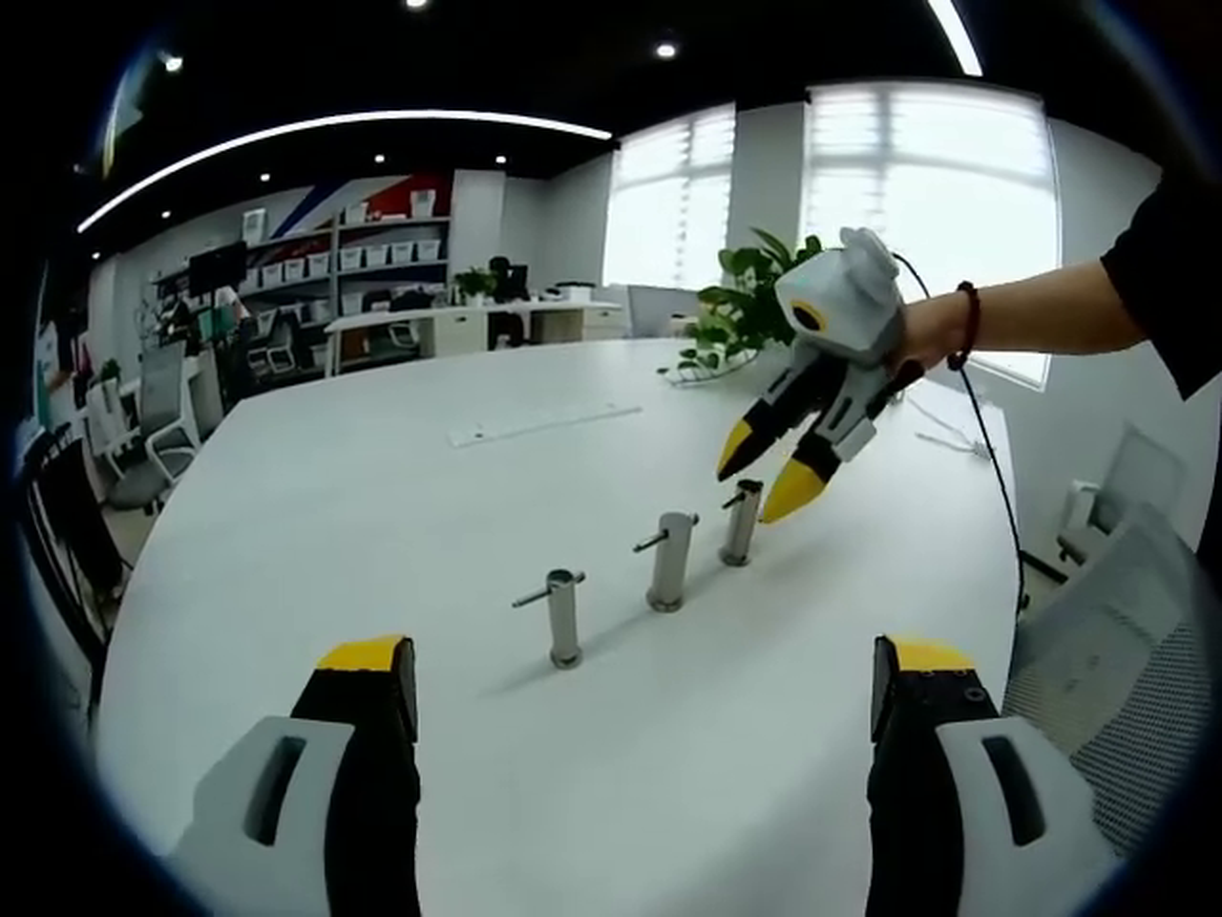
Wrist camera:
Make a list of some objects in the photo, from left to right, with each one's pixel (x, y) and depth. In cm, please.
- white storage box: [422, 203], 395.6 cm
- white storage box: [426, 251], 423.1 cm
- white office desk: [457, 329], 265.0 cm
- green potted plant: [474, 283], 305.0 cm
- green potted plant: [739, 318], 82.7 cm

